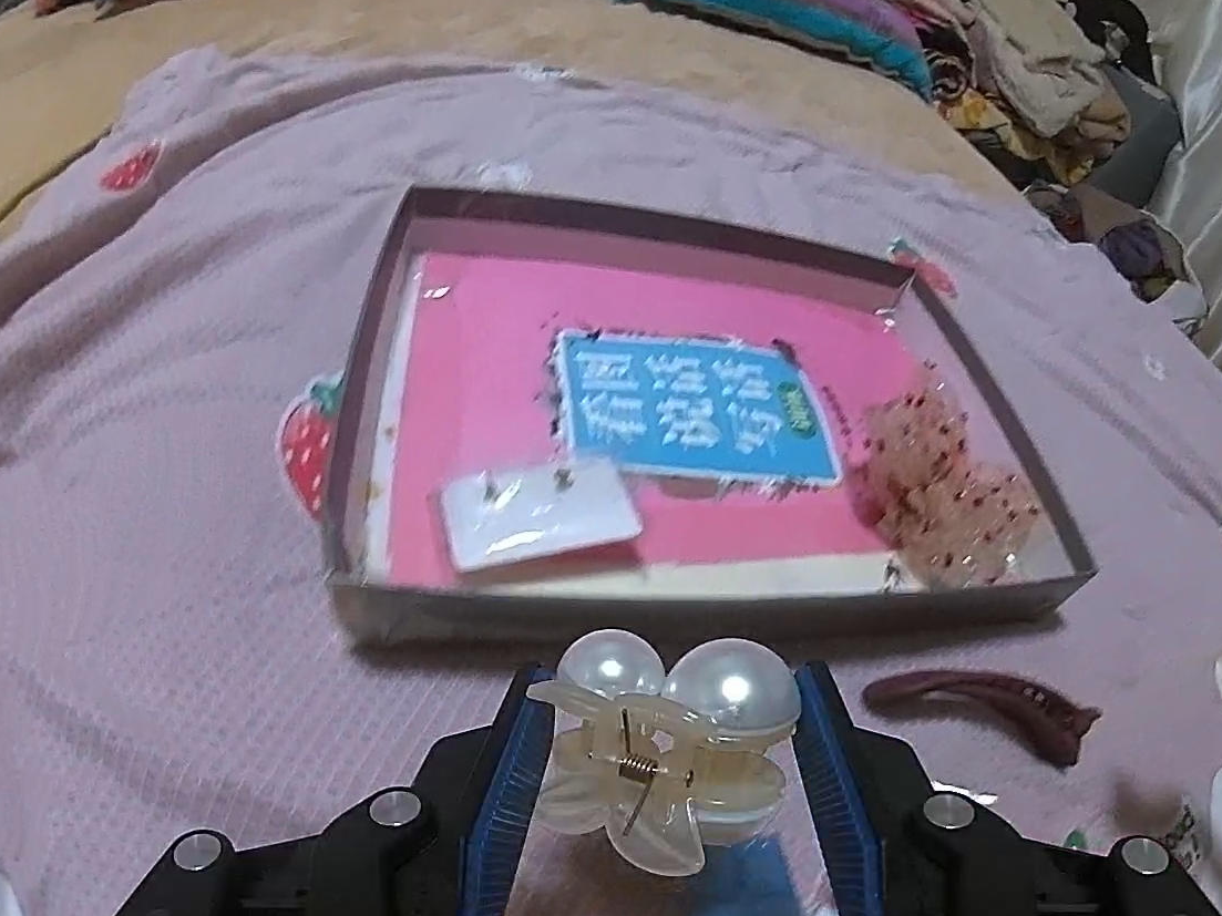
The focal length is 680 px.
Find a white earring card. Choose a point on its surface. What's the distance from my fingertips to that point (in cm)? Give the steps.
Where the fingertips would meet: at (666, 695), depth ≈ 13.1 cm
White earring card: at (537, 515), depth ≈ 23.0 cm
Forward = object depth - fingertip depth = 23.0 - 13.1 = 9.9 cm
Right of the fingertips ≈ -4.4 cm
Down from the fingertips ≈ -3.5 cm
Total distance = √(forward² + right² + down²) = √(9.9² + (-4.4)² + (-3.5)²) = 11.4 cm
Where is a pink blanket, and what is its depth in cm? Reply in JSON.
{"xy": [116, 532], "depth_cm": 18.4}
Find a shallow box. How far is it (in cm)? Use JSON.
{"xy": [704, 604], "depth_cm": 20.2}
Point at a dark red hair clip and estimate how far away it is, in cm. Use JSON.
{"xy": [991, 696], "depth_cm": 23.4}
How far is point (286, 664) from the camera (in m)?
0.18
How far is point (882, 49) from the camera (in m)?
0.97
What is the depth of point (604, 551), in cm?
24.2
